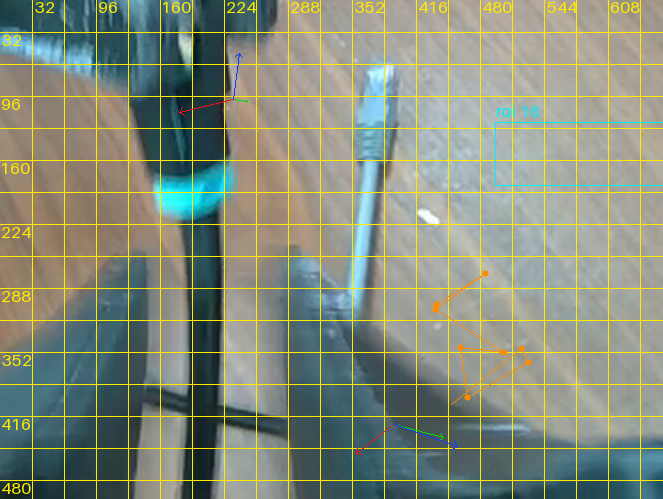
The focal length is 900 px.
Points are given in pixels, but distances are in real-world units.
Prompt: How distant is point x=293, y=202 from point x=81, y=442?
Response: 27.8 centimeters.

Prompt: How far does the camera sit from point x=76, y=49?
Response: 11.8 centimeters.

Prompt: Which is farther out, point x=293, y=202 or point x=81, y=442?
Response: Point x=293, y=202.

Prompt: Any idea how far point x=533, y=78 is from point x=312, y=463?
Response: 27.5 centimeters.

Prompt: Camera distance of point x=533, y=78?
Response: 34.7 centimeters.

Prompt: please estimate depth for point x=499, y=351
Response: 32.2 centimeters.

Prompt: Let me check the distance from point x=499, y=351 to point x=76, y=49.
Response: 23.2 centimeters.

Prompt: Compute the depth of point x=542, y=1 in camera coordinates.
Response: 35.5 centimeters.

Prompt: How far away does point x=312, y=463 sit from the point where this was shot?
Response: 9.9 centimeters.

